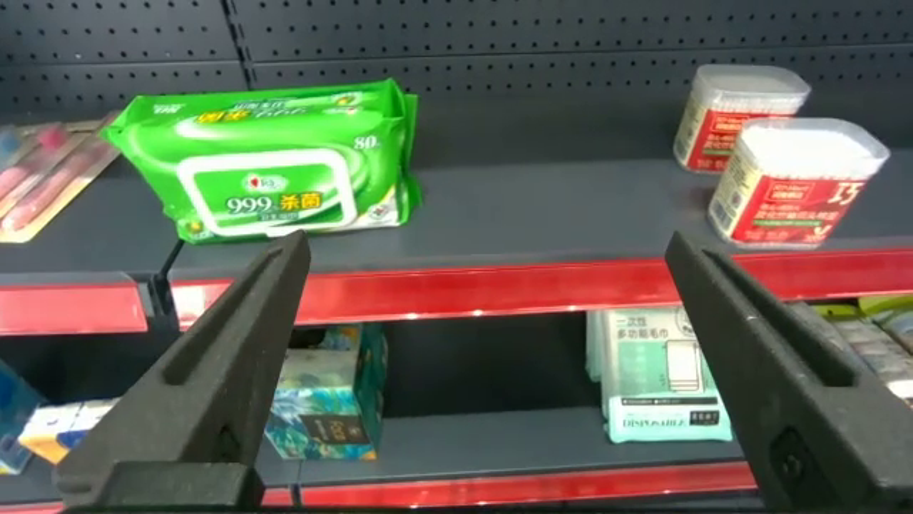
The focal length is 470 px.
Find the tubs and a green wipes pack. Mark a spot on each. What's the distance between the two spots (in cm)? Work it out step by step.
Tubs: at (792, 170), depth ≈ 31.4 cm
Green wipes pack: at (271, 157), depth ≈ 31.7 cm
Difference in the image plane ≈ 35.3 cm
Depth difference = 31.7 - 31.4 = 0.3 cm
Total distance = √(difference in the image plane² + depth difference²) = √(35.3² + 0.3²) = 35.3 cm
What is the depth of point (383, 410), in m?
0.694
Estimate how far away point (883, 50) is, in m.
0.567
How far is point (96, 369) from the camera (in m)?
0.734
